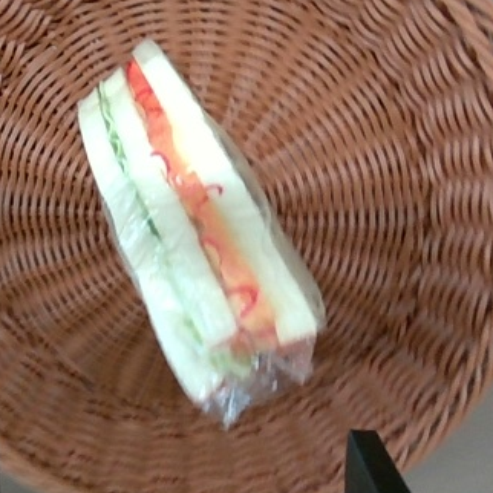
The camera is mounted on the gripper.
The arm brings its fingertips to the sandwich by translating the gripper 0 centimetres to the right, 5 centimetres up and 5 centimetres forward.
